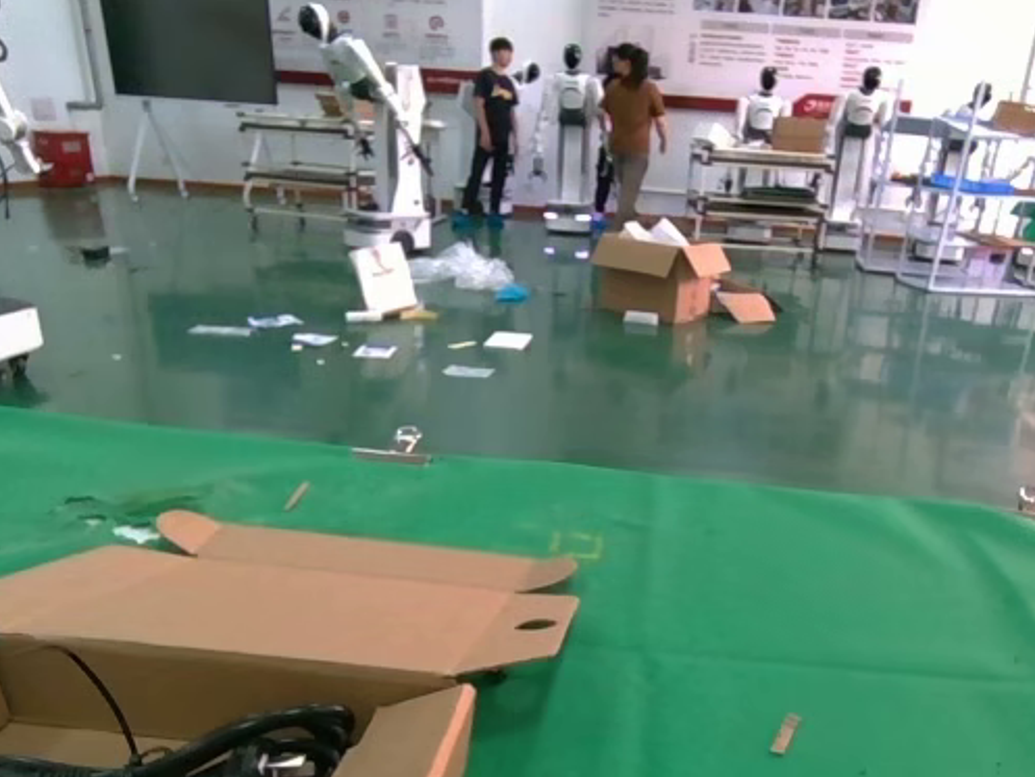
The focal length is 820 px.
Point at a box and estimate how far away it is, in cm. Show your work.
Pixel: (663, 280)
Edges: (601, 275), (711, 285)
Span in the image = √((711 − 601)² + (285 − 275)²) = 110 px
Real span ≈ 56.8 cm
Depth = focal length × real span / span in the image = 820 × 56.8 / 110 = 423.4 cm
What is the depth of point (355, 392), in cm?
301.5
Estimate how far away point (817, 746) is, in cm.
44.4
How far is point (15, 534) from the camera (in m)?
0.580
